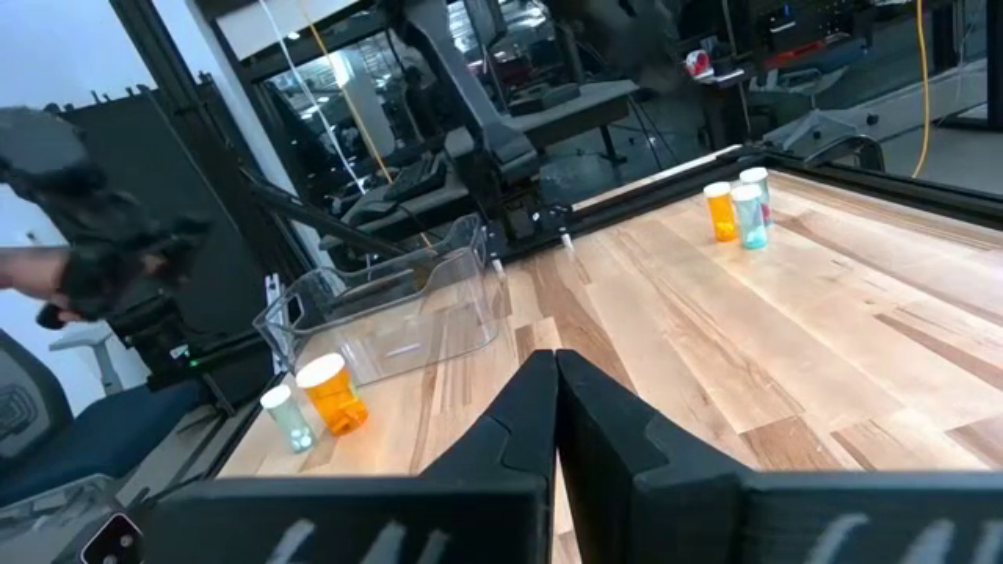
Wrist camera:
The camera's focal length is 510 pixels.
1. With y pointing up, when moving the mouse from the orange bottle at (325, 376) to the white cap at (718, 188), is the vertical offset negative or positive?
positive
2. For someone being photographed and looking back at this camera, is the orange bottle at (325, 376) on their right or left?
right
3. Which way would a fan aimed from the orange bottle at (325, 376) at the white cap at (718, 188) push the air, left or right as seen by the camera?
right
